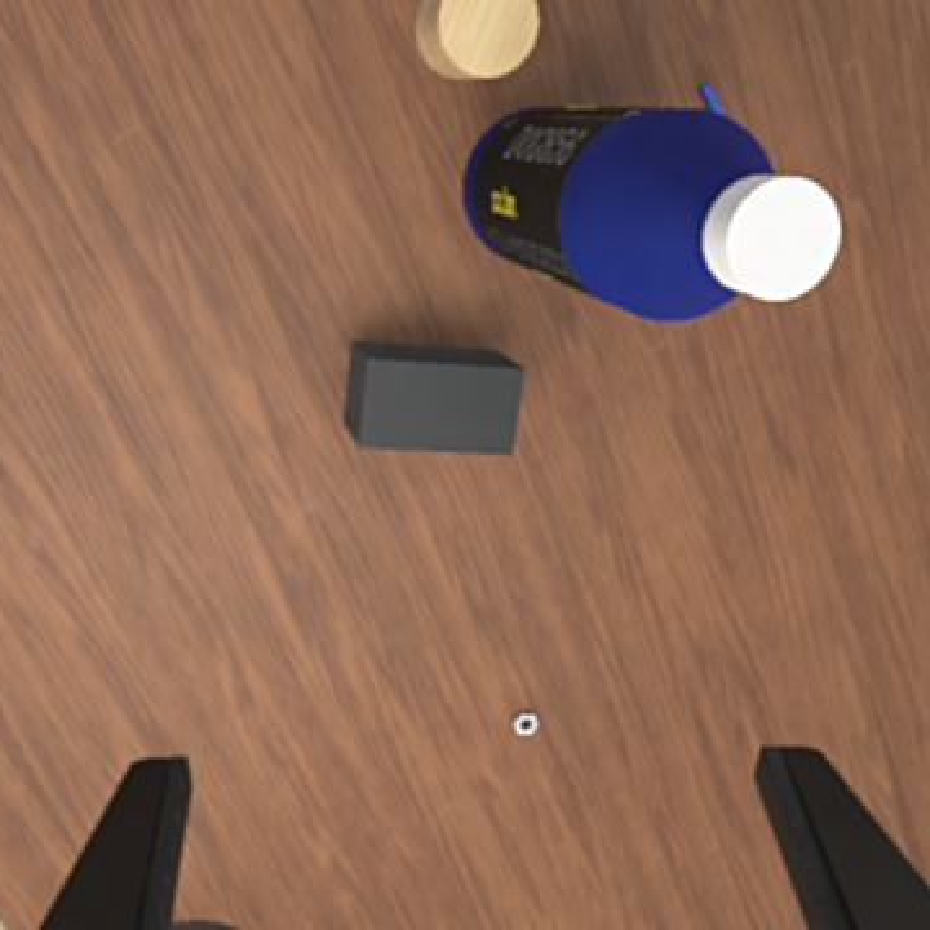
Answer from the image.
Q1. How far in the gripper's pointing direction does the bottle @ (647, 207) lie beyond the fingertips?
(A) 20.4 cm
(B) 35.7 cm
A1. (A) 20.4 cm

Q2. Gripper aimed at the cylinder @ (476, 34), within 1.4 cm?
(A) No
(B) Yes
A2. (A) No

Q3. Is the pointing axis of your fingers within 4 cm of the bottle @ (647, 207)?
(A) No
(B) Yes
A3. (A) No

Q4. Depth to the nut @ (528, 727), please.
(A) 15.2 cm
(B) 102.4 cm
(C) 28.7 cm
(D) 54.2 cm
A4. (D) 54.2 cm

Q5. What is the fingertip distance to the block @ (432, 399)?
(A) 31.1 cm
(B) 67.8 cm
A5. (A) 31.1 cm

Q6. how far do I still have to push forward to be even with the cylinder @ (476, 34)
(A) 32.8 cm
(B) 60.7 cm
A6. (A) 32.8 cm

